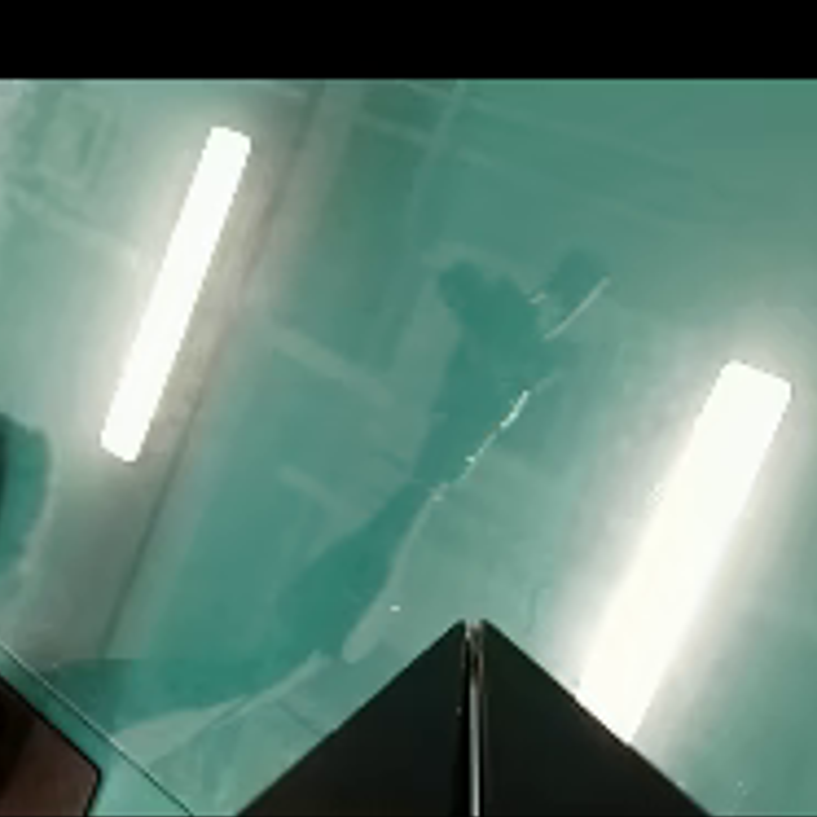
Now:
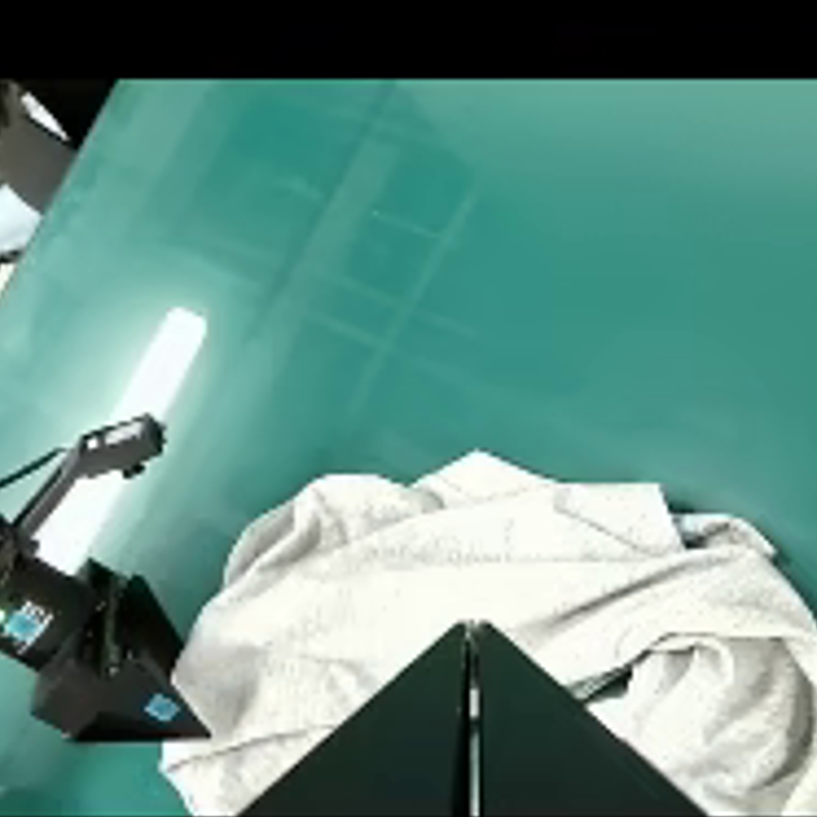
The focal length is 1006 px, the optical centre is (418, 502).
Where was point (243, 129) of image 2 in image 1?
out of view
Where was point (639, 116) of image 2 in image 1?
out of view
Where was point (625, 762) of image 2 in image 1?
on the gripper
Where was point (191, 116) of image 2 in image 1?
out of view
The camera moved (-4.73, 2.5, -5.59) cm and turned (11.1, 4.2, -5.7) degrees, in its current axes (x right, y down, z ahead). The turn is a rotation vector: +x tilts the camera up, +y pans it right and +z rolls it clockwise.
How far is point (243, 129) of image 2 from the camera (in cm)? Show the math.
Same point in image 1: out of view, so can't triangulate
Depth ~ 80.9 cm
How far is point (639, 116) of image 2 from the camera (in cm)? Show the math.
Same point in image 1: out of view, so can't triangulate
Depth ~ 64.3 cm
